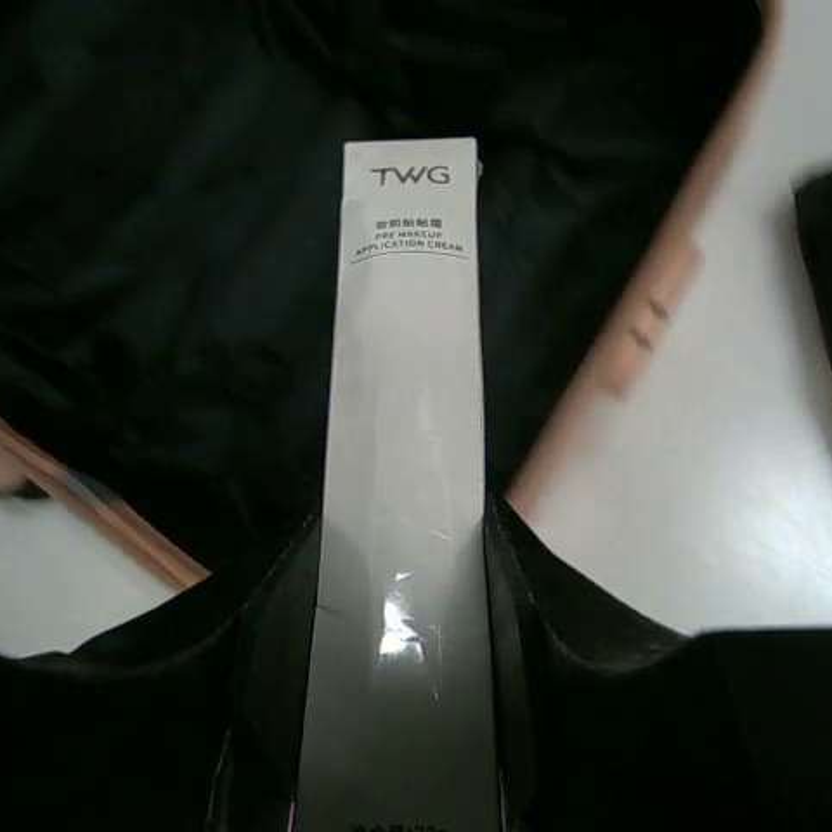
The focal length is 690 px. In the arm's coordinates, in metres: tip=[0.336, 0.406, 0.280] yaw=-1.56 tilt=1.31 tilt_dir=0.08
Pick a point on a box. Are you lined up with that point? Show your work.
Box: pixel (399, 399)
Spot straight below the gripper: (407, 509)
Offset right in the image ≈ 0.003 m
Offset up in the image ≈ 0.019 m
Image right, in the arm's axes = (cos(yaw), sin(yaw)) = (cos(-1.56), sin(-1.56)) = (0.011, -1.000)
Image up, in the arm's axes = (-sin(yaw), cos(yaw)) = (1.000, 0.011)
Move = offset right × image right + offset up × image up = 0.003 × (0.011, -1.000) + 0.019 × (1.000, 0.011) = (0.019, -0.003) m
Goal = tip + move = (0.336, 0.406) + (0.019, -0.003) = (0.355, 0.403) m
Length of the move = √(0.019² + (-0.003)²) = 0.019 m
Lined up (within 0.02 m)? 0.019 < 0.02, so yes
